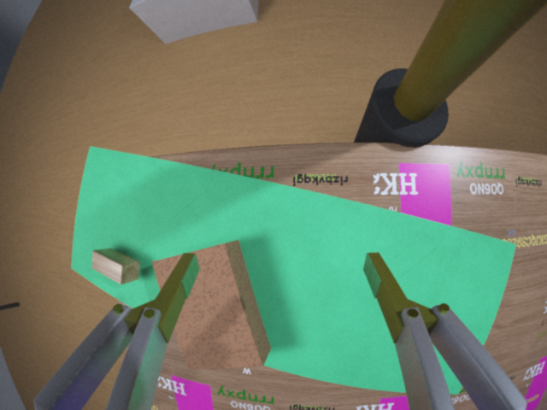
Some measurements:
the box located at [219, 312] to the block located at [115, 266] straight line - 14.9 cm
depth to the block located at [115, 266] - 26.4 cm
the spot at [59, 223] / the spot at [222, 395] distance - 182.0 cm
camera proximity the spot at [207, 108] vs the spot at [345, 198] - The spot at [345, 198]
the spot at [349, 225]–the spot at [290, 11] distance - 135.8 cm
